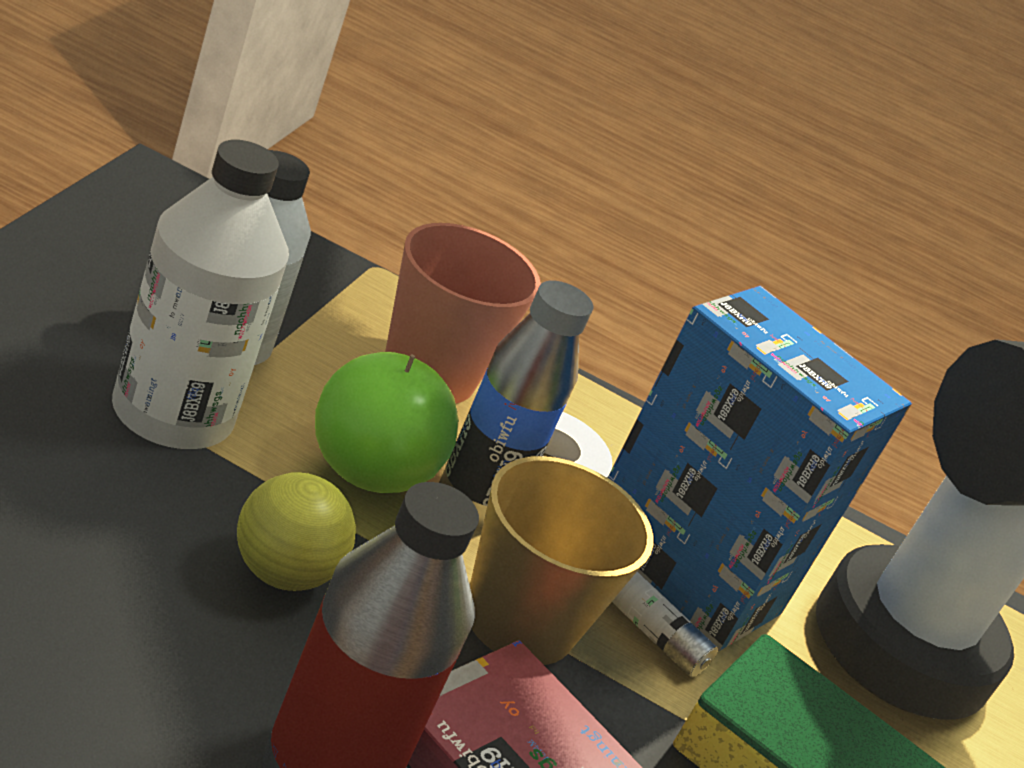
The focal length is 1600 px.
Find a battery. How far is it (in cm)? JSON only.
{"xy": [666, 626], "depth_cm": 82.9}
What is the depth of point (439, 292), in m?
0.89
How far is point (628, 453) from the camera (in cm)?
86.7
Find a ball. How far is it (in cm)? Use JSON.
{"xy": [295, 531], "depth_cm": 74.4}
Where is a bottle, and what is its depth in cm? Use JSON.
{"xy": [204, 305], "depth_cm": 78.2}
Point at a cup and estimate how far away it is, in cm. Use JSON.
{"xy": [450, 316], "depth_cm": 90.0}
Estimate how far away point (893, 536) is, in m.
1.00
